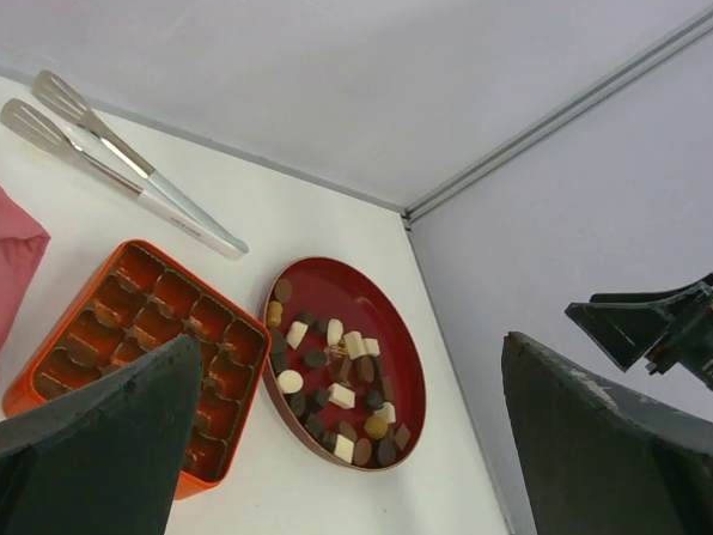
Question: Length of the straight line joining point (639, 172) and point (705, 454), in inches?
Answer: ~35.4 in.

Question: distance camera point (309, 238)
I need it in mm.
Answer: ~788 mm.

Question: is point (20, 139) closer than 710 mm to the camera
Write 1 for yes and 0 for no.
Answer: 1

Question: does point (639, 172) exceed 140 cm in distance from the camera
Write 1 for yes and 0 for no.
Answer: 0

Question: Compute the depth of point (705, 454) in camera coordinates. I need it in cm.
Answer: ~6.3 cm.

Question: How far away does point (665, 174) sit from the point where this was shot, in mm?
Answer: ~814 mm.

